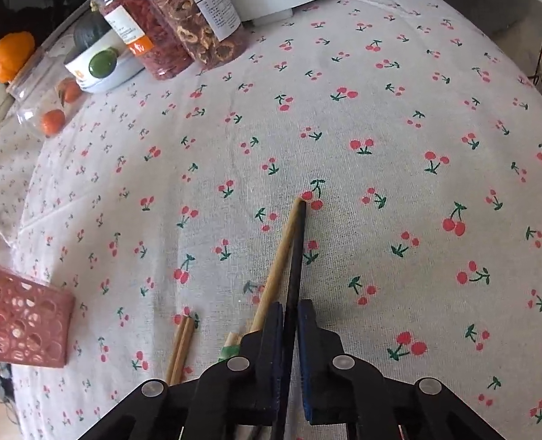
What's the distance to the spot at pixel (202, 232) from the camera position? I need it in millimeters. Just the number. 162
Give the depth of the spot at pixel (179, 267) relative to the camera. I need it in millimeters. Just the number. 158
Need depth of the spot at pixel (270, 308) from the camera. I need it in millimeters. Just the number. 115
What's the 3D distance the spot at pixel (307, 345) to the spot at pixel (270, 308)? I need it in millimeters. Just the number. 34
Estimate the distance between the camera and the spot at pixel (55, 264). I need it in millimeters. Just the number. 210
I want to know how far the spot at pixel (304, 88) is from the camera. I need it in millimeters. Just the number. 181
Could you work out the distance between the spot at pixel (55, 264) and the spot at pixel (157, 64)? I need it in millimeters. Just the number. 219
